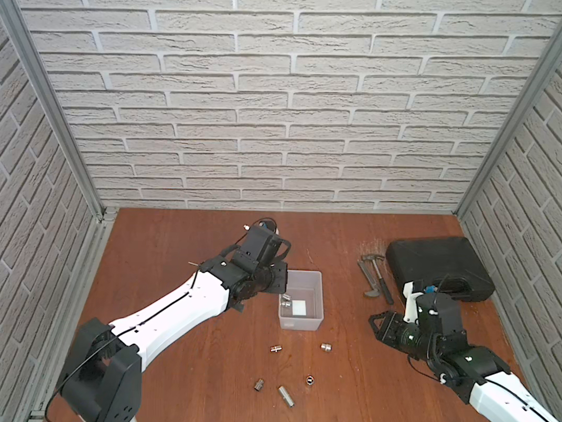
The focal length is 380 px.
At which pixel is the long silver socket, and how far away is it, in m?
(283, 392), 0.860 m
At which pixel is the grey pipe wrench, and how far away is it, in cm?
(373, 292), 103.9 cm
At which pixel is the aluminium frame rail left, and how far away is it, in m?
(105, 222), 1.232 m
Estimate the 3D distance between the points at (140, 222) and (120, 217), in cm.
7.2
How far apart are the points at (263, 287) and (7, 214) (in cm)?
58.0
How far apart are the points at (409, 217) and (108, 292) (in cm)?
94.7
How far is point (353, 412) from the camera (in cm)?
84.7
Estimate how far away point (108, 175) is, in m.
1.16
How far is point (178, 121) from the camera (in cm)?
102.2
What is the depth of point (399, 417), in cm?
84.6
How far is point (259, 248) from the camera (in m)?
0.65
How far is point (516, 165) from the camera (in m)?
1.01
